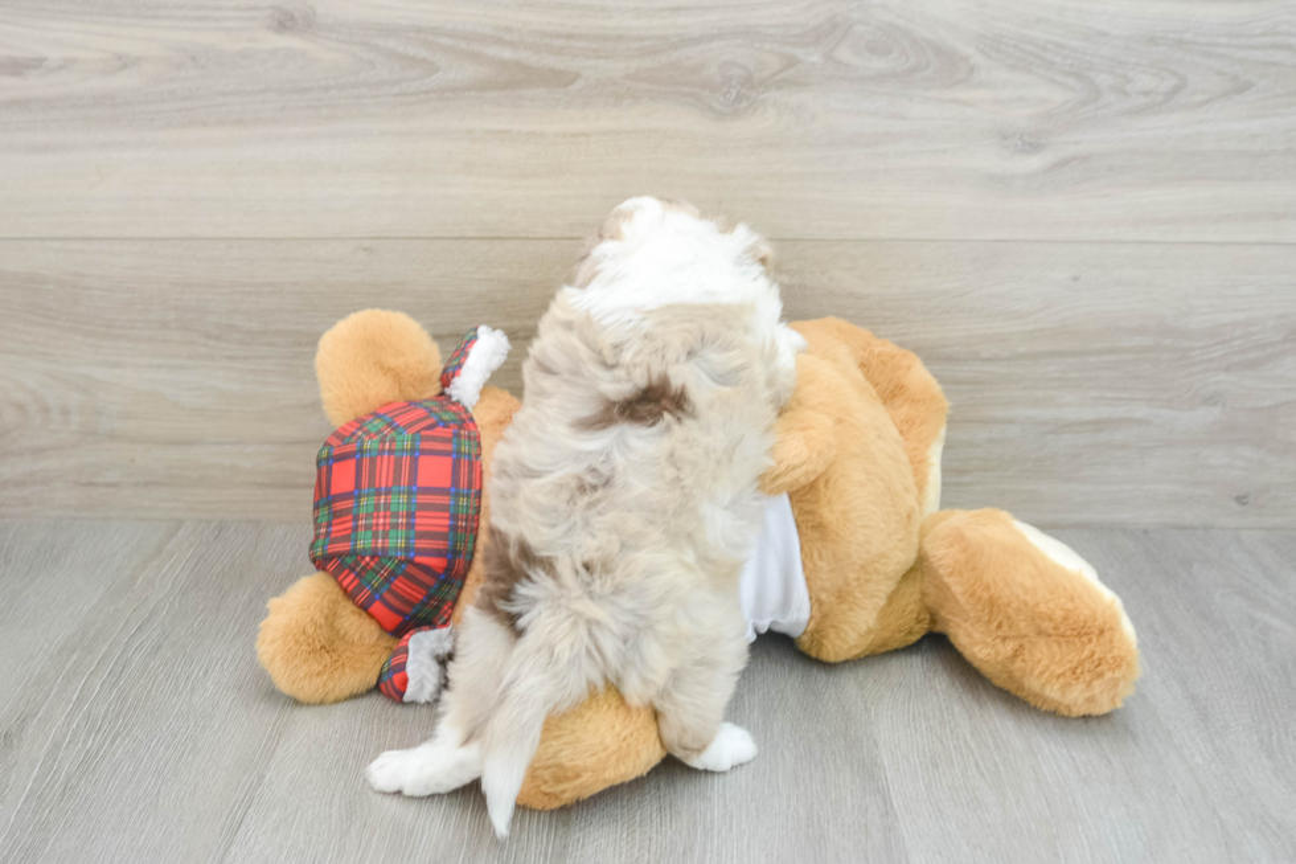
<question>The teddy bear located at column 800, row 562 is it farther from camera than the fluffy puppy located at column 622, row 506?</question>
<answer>Yes</answer>
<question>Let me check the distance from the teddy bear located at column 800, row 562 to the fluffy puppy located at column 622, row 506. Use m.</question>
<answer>0.13</answer>
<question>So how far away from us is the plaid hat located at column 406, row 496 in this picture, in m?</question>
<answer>0.57</answer>
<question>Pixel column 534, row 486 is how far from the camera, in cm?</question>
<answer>49</answer>
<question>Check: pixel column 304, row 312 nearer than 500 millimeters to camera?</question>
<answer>No</answer>
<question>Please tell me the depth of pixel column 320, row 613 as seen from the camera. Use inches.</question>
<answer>23</answer>
